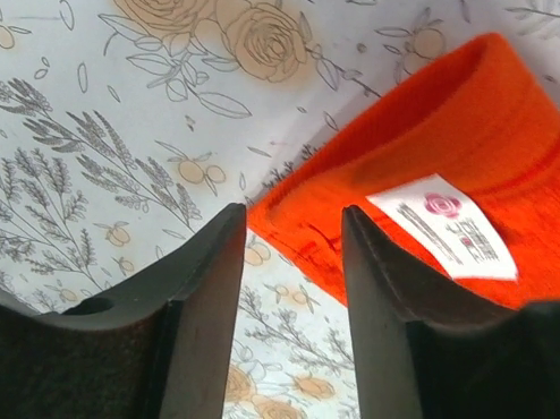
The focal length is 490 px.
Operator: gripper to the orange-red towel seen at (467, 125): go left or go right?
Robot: right
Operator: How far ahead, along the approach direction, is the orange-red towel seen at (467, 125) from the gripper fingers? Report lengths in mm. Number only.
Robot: 10
